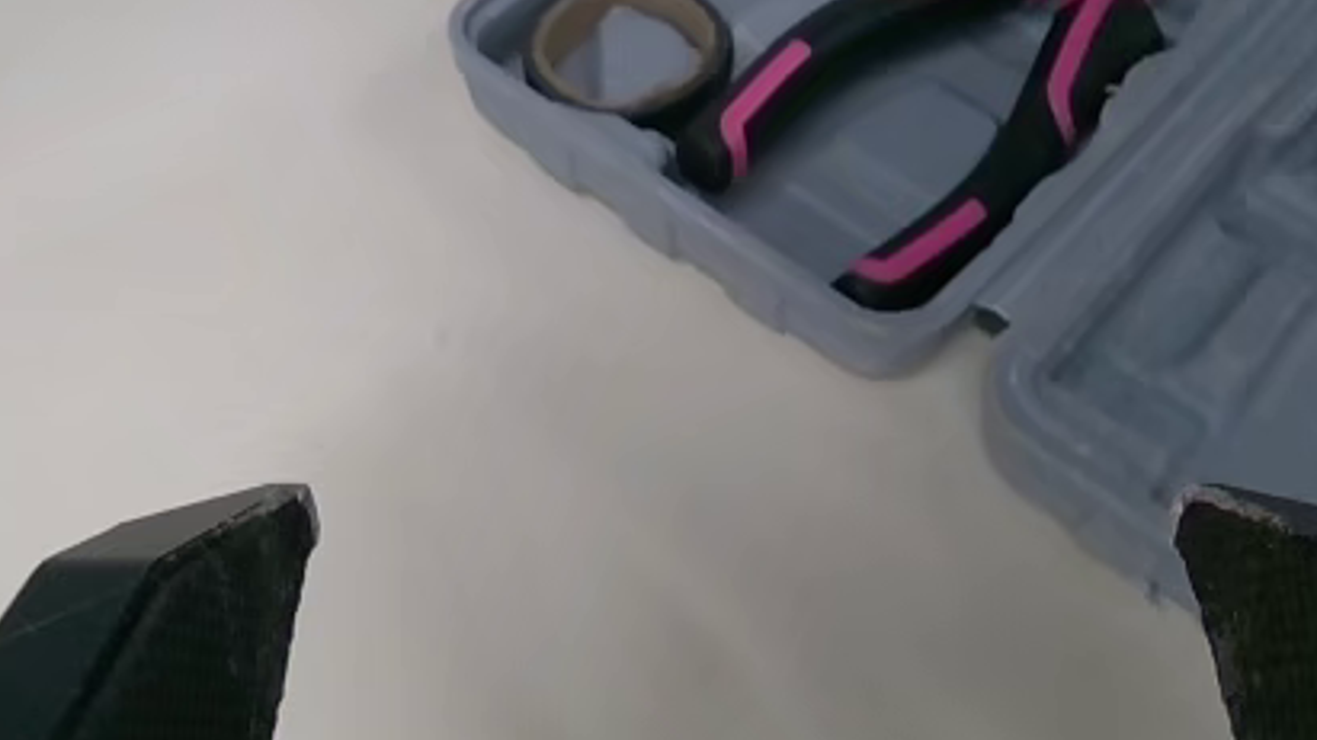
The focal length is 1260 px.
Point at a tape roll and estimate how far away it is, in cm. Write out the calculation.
Position in the image: (571, 24)
Endpoints: (542, 16), (728, 76)
Apparent span = √((728 - 542)² + (76 - 16)²) = 195 px
Actual span ≈ 4.2 cm
Depth = focal length × actual span / apparent span = 1260 × 4.2 / 195 = 27.1 cm
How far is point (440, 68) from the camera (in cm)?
27.3
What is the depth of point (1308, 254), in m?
0.23
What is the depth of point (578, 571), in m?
0.21
